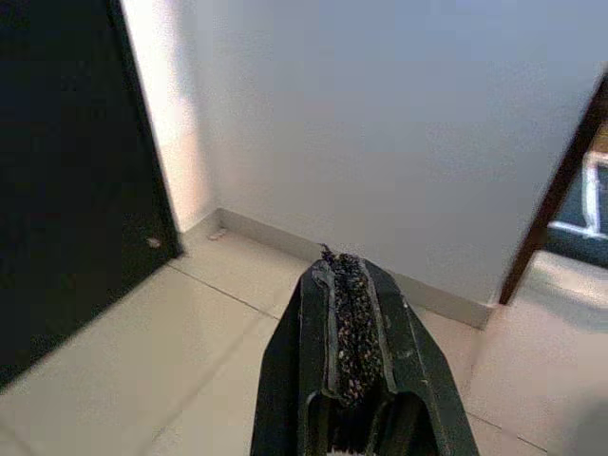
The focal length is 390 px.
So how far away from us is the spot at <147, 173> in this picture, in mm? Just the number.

1028

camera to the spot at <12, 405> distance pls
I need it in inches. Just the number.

34.5

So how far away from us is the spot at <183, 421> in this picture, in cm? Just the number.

85.1

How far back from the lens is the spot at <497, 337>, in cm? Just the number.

99.2

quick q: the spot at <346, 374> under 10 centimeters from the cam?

yes

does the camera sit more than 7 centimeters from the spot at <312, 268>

yes

